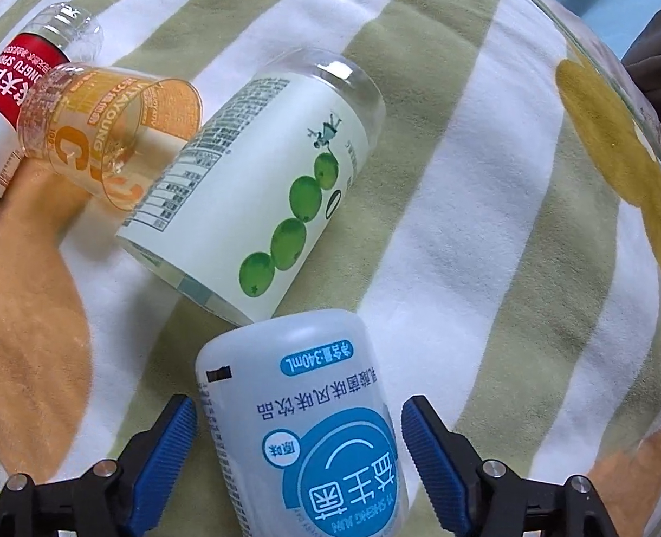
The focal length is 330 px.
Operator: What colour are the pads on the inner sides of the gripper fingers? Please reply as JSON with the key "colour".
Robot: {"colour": "blue"}
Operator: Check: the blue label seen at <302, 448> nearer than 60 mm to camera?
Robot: no
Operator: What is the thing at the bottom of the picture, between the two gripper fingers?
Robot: It is a white drink bottle with a label printed in Chinese.
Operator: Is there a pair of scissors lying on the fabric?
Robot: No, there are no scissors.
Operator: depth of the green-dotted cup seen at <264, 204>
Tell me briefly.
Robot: Roughly 98 mm.
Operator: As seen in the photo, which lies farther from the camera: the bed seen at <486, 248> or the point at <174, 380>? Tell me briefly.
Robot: Farther: the bed seen at <486, 248>
